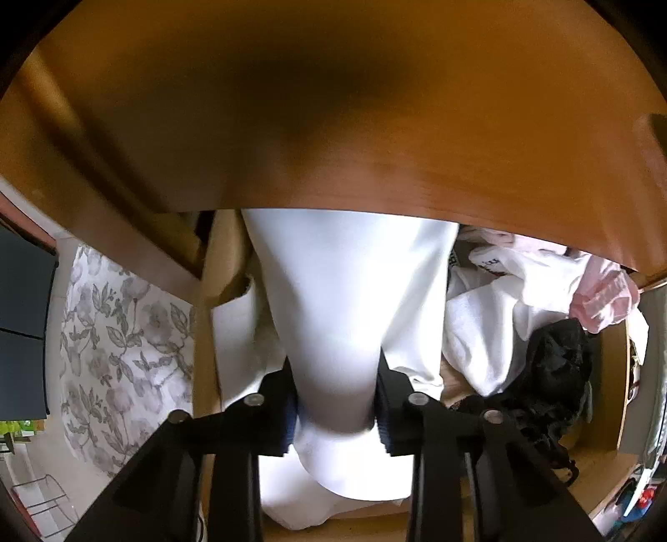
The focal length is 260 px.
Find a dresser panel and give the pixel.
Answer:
(334, 125)

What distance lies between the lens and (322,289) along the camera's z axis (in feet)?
0.282

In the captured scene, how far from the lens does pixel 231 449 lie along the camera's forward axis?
0.059m

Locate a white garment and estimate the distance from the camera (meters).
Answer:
[346, 292], 0.086 meters

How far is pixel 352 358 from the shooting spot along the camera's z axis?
8.9 cm

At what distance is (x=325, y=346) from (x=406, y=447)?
0.147ft

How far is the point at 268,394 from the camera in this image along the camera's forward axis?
86mm

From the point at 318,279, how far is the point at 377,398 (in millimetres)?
51

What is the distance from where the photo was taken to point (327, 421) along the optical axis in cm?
9.2

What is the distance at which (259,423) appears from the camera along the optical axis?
2.84 inches

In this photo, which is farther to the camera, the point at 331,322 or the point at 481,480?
the point at 331,322

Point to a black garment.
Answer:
(555, 367)

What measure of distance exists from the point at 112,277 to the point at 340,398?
425 millimetres

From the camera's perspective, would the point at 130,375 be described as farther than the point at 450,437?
Yes

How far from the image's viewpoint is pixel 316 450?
3.73 inches

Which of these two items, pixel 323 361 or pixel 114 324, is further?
pixel 114 324

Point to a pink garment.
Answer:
(600, 300)

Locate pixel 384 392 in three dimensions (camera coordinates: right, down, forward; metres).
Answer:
(0.019, 0.039, 0.088)

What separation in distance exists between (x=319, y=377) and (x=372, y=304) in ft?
0.106

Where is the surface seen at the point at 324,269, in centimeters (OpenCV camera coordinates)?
(-0.3, -0.6, 8.5)

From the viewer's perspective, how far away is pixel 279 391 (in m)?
0.087
